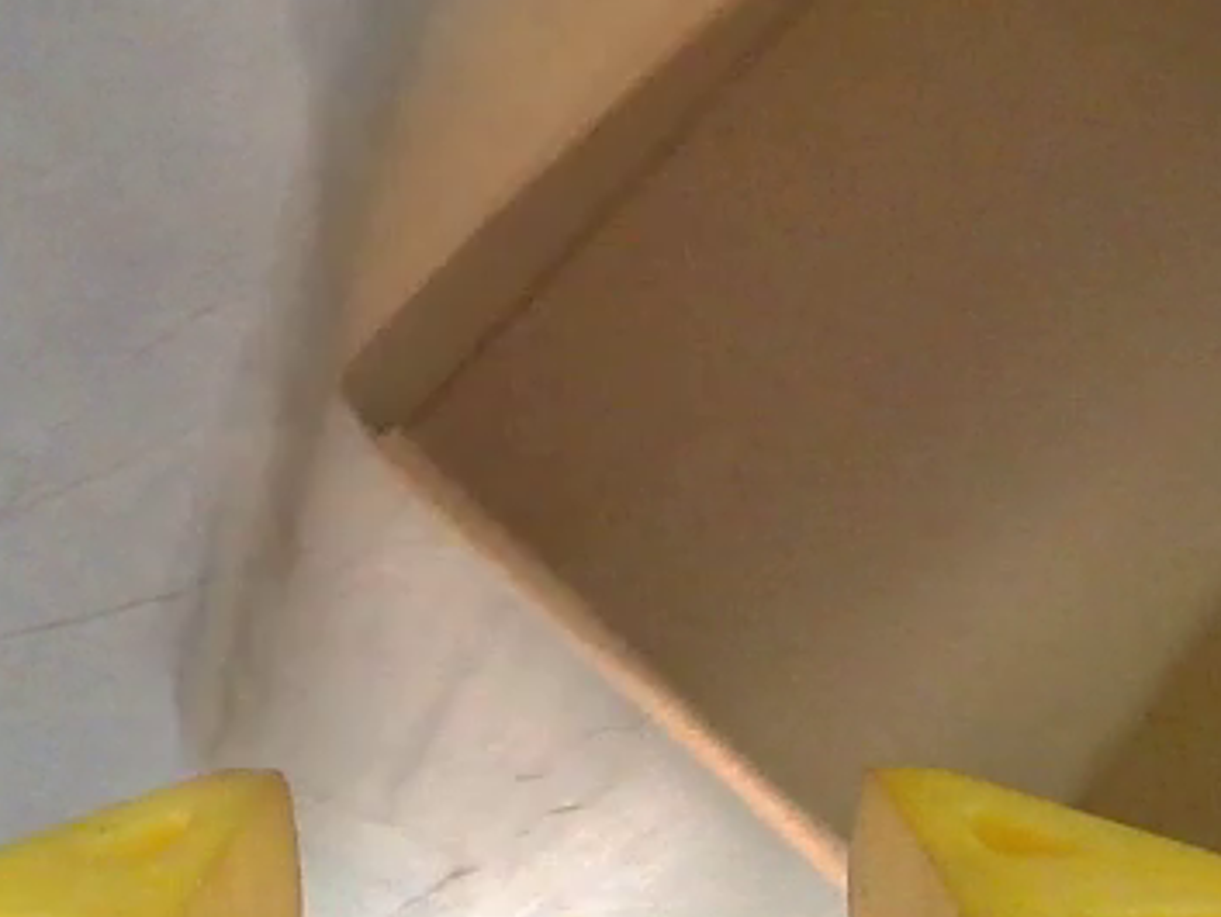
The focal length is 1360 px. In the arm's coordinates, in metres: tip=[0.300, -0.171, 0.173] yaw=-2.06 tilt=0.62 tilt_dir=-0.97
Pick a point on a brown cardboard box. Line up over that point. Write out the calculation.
Brown cardboard box: pixel (1011, 212)
Where the gripper would land: (291, 605)
Offset right in the picture ≈ 0.143 m
Offset up in the picture ≈ 0.075 m
Picture right, in the arm's axes = (cos(yaw), sin(yaw)) = (cos(-2.06), sin(-2.06)) = (-0.470, -0.883)
Picture up, in the arm's axes = (-sin(yaw), cos(yaw)) = (0.883, -0.470)
Move = offset right × picture right + offset up × picture up = 0.143 × (-0.470, -0.883) + 0.075 × (0.883, -0.470) = (-0.001, -0.162) m
Target = tip + move = (0.300, -0.171) + (-0.001, -0.162) = (0.299, -0.333) m
Distance to move = √((-0.001)² + (-0.162)²) = 0.162 m
Lined up to begin with (within 0.02 m)? 0.162 ≥ 0.02, so no
